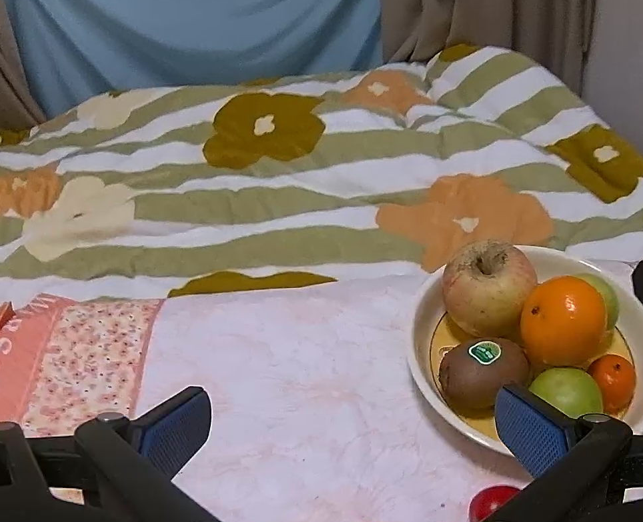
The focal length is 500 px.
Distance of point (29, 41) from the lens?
about 1.28 m
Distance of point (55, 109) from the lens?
about 1.43 m
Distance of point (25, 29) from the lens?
about 1.25 m
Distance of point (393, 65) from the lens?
about 1.26 m
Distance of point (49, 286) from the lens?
about 0.77 m
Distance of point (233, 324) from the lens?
about 0.41 m
